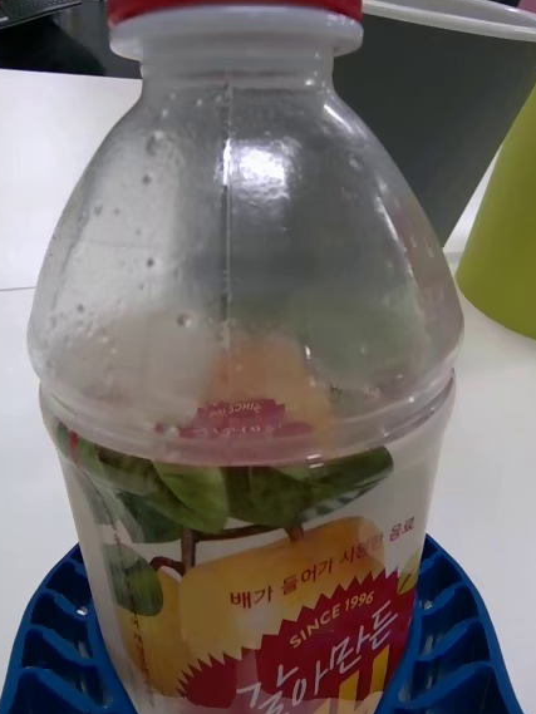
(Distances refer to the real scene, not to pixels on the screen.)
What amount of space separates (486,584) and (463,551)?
0.77 inches

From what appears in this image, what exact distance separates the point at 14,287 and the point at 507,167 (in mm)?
421

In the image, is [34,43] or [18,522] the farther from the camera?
[34,43]

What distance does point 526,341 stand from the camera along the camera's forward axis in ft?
1.465

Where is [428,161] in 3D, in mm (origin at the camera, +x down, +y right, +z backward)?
(-87, 72, -222)

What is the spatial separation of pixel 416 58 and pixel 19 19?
90.82 inches

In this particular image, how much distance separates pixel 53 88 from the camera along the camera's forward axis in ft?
2.477

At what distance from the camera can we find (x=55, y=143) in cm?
59.7

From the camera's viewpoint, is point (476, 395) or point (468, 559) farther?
point (476, 395)

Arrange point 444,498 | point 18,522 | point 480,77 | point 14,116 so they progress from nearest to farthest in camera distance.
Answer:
point 480,77
point 18,522
point 444,498
point 14,116

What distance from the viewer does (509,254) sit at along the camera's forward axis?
1.431 feet

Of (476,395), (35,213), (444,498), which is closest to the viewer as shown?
(444,498)

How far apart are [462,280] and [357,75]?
0.346 m

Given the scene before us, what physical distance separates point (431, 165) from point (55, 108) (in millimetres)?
650

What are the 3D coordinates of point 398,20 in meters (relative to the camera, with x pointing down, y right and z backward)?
(-0.121, 0.047, -0.179)

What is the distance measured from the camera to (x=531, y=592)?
0.261 meters

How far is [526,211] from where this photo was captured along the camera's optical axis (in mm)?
411

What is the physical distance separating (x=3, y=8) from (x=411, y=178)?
230.3cm

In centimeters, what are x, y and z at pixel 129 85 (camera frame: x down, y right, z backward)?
(-45.0, -23.0, -82.2)

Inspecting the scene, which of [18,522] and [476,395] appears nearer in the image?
[18,522]

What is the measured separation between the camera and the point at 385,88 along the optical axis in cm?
19.6

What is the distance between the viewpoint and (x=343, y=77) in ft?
0.639

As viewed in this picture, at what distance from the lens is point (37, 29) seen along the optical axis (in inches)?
79.76
